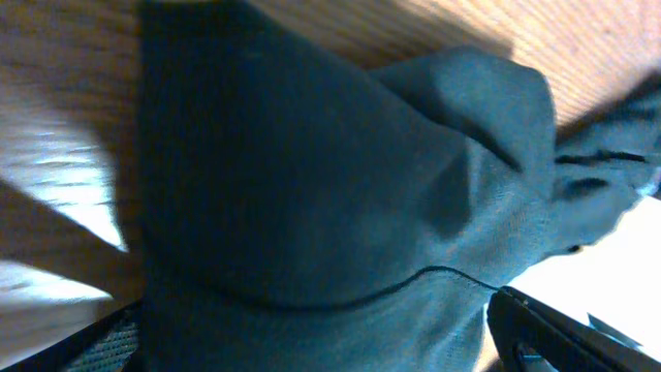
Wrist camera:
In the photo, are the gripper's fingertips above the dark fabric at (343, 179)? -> no
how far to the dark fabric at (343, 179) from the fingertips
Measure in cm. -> approx. 3.7cm
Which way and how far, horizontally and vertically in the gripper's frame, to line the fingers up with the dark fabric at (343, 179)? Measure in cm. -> 0.4cm to the right, 3.6cm up
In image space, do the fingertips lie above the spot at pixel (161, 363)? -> yes
